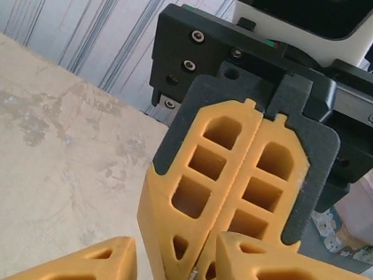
The image puts the surface at (242, 223) at a depth of 11 centimetres.
The camera's distance to the surface at (88, 155) comes out to 51 centimetres.
The surface at (157, 120) appears at a camera distance of 70 centimetres.
